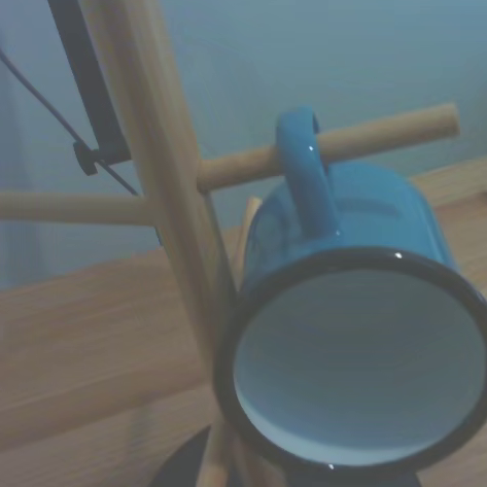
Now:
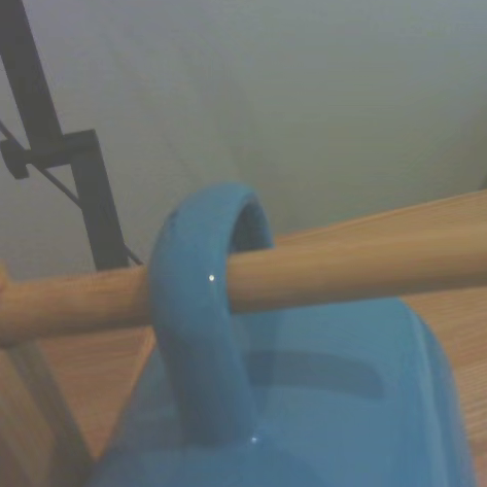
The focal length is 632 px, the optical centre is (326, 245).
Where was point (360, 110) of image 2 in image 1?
[370, 101]
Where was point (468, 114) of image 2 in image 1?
[467, 99]
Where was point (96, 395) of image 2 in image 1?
[179, 332]
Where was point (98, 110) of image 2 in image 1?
hidden
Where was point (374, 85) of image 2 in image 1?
[380, 78]
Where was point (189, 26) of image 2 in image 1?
[217, 37]
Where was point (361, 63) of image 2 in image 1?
[368, 59]
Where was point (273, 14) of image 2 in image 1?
[288, 22]
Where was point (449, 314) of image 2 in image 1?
[457, 255]
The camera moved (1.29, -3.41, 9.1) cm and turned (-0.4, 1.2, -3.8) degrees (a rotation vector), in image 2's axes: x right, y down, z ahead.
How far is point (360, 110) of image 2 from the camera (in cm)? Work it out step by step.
In image 1: (370, 101)
Lens distortion: small
Corrected for the turn = (370, 101) rotated by (0.4, -1.2, 3.8) degrees = (366, 99)
Shift in y = 99 − 110 = -11 px
Pixels from centre = 99 − 245 = -146 px
Depth = (focal length × move down − pixels from centre × move ahead) / shift = (632 × (-3.41) − (-146) × 9.1) / (-11) = (-2155.12 − (-1328.6)) / (-11) = -826.52 / (-11) = 75.1 cm
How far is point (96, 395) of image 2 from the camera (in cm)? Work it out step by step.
In image 1: (179, 332)
Lens distortion: small
Corrected for the turn = (179, 332) rotated by (0.4, -1.2, 3.8) degrees = (160, 318)
Shift in y = 318 − 395 = -77 px
Pixels from centre = 318 − 245 = 73 px
Depth = (focal length × move down − pixels from centre × move ahead) / shift = (632 × (-3.41) − 73 × 9.1) / (-77) = (-2155.12 − 664.3) / (-77) = -2819.42 / (-77) = 36.6 cm
